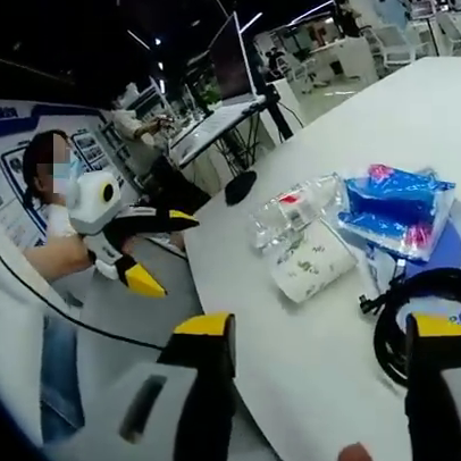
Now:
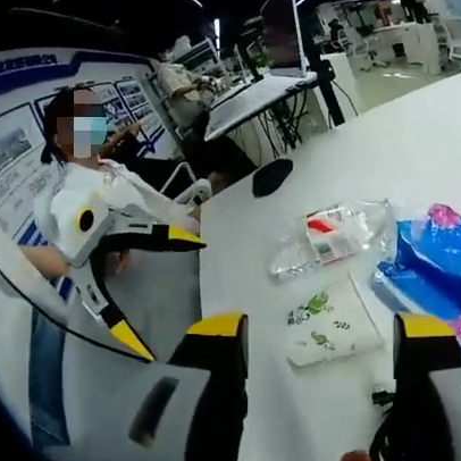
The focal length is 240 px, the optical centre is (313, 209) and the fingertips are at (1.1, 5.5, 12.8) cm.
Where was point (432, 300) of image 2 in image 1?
[384, 227]
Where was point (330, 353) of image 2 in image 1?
[316, 279]
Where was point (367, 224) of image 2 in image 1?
[323, 191]
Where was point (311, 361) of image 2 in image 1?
[302, 293]
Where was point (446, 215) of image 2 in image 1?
[382, 170]
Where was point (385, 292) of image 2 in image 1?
[348, 234]
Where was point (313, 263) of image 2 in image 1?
[288, 232]
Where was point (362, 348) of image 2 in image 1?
[340, 268]
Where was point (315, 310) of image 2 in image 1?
[296, 246]
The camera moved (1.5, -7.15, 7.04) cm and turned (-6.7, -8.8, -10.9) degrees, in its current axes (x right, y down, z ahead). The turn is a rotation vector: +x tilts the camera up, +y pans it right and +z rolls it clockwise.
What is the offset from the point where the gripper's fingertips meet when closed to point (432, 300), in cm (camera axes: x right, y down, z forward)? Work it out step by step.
Match in image 1: (384, 227)
Lens distortion: too large to triangulate
Depth by eye ≈ 18.2 cm
Right of the camera ≈ 10.5 cm
Down from the camera ≈ 8.0 cm
From the fingertips = (right, down, depth) − fingertips = (10.5, 8.0, 18.2) − (1.1, 5.5, 12.8) = (9.4, 2.5, 5.4) cm
Between the fingers? no
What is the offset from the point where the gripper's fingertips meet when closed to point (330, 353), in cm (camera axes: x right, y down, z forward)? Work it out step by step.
Match in image 1: (316, 279)
Lens distortion: too large to triangulate
Depth by eye ≈ 16.8 cm
Right of the camera ≈ 1.4 cm
Down from the camera ≈ 11.7 cm
From the fingertips = (right, down, depth) − fingertips = (1.4, 11.7, 16.8) − (1.1, 5.5, 12.8) = (0.3, 6.2, 4.0) cm
Between the fingers? no
